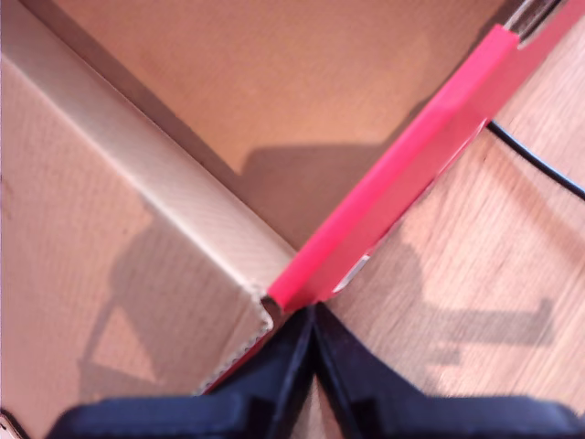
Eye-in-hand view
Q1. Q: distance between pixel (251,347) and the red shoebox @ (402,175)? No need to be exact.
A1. The distance is about 6 cm.

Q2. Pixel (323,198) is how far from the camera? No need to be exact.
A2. Roughly 21 cm.

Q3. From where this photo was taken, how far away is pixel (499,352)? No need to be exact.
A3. The depth is 19 cm.

